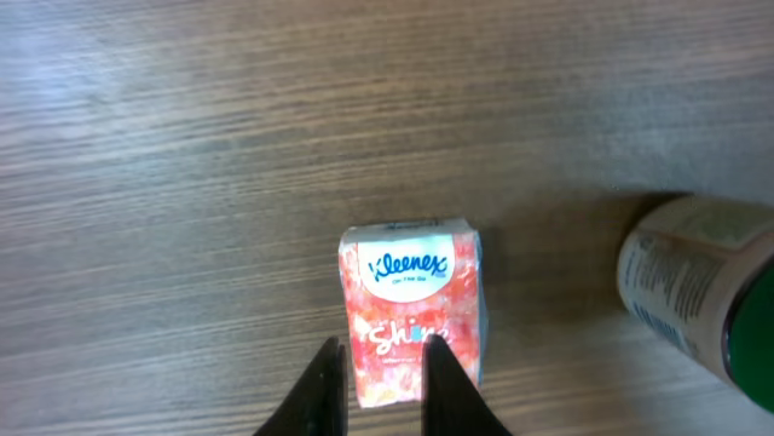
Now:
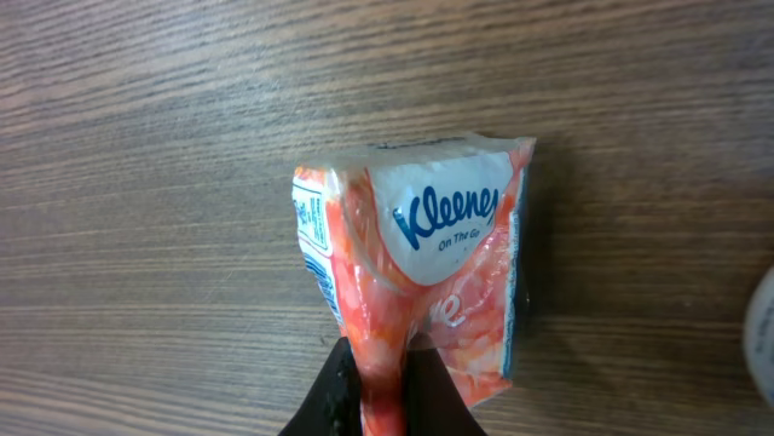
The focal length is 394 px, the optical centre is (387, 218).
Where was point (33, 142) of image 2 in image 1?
[27, 183]
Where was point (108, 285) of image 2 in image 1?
[124, 317]
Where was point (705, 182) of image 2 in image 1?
[596, 192]
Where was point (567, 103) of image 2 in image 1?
[524, 148]
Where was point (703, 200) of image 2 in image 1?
[596, 202]
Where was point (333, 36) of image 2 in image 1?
[366, 98]
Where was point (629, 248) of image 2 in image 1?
[560, 234]
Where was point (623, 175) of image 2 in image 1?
[556, 190]
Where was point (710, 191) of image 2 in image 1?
[599, 197]
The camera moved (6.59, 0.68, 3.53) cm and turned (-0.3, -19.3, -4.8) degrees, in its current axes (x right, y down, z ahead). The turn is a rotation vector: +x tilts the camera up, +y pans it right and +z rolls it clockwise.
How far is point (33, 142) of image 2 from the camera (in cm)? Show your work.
Match in image 1: (27, 183)
Lens distortion: small
Without the rotation = (27, 183) rotated by (0.3, 19.3, 4.8) degrees = (222, 169)
Disparity in x = 222 - 33 = 189 px
Pixels from centre = 222 - 387 = -165 px
Depth = (focal length · move right - pixels from centre · move ahead) / disparity = (394 · 6.59 - (-165) · 3.53) / 189 = (2596.46 - (-582.45)) / 189 = 3178.91 / 189 = 16.8 cm
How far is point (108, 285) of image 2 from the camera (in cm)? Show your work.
Match in image 1: (124, 317)
Lens distortion: small
Without the rotation = (124, 317) rotated by (0.3, 19.3, 4.8) degrees = (280, 287)
Disparity in x = 280 - 108 = 172 px
Pixels from centre = 280 - 387 = -107 px
Depth = (focal length · move right - pixels from centre · move ahead) / disparity = (394 · 6.59 - (-107) · 3.53) / 172 = (2596.46 - (-377.71)) / 172 = 2974.17 / 172 = 17.3 cm
